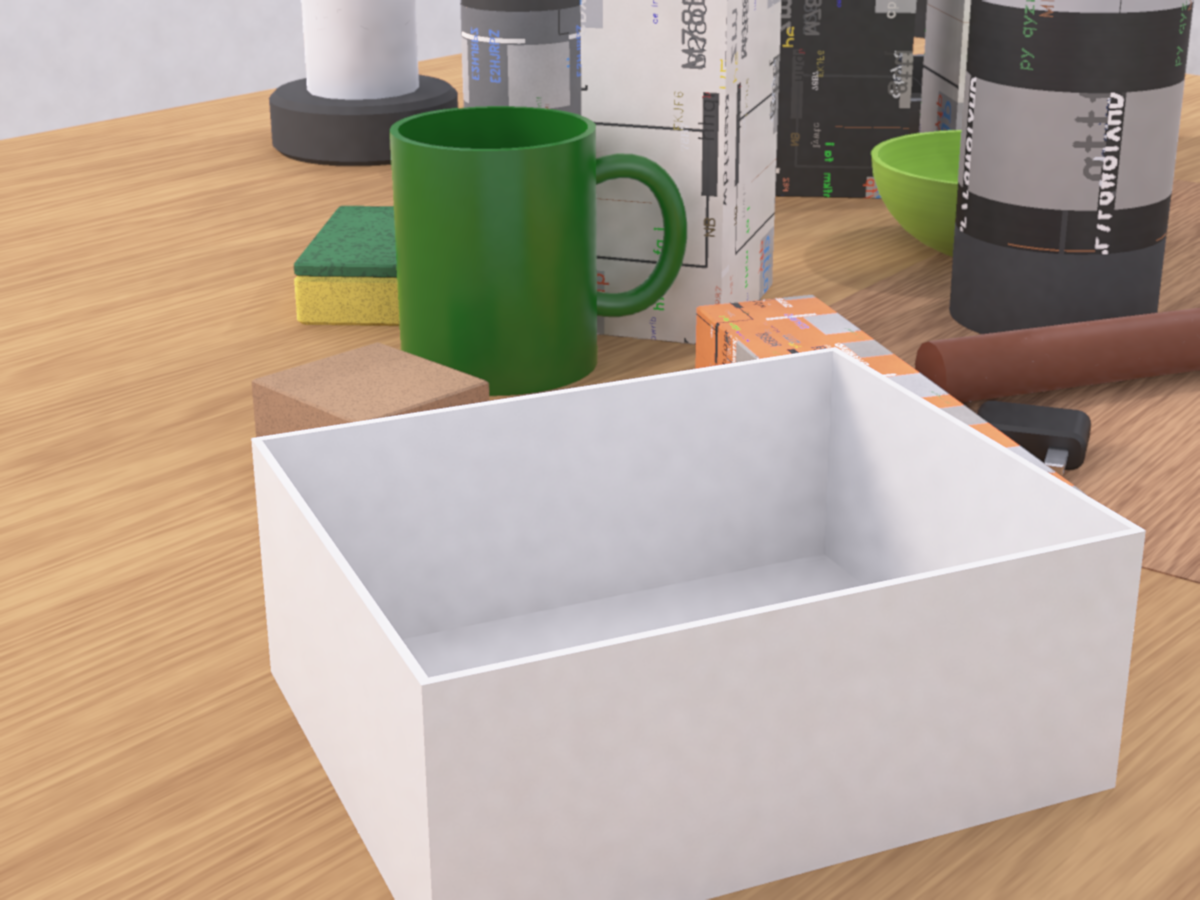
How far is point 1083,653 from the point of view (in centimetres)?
43.3

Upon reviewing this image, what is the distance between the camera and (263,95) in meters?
1.250

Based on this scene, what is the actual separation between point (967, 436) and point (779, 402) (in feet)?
0.242

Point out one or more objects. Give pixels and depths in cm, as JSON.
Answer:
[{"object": "bin", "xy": [700, 705], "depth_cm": 39.2}]

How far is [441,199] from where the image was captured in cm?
68.4

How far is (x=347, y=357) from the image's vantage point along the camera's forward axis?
67.0 cm

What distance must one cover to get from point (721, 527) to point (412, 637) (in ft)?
0.327

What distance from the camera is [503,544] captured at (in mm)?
523

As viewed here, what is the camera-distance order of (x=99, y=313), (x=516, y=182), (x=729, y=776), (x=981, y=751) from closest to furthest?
1. (x=729, y=776)
2. (x=981, y=751)
3. (x=516, y=182)
4. (x=99, y=313)

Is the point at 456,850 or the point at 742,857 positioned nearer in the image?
the point at 456,850

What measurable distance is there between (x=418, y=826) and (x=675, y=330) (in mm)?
409

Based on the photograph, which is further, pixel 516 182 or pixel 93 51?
pixel 93 51

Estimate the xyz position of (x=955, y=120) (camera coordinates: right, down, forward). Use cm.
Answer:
(19.0, -17.6, 98.0)

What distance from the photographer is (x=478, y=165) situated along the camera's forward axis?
0.675 metres

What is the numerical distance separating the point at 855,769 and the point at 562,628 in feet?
0.431

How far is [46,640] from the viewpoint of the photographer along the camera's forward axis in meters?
0.528

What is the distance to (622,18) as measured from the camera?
72.3cm

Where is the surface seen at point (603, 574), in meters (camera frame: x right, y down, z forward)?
(0.001, 0.037, 0.541)
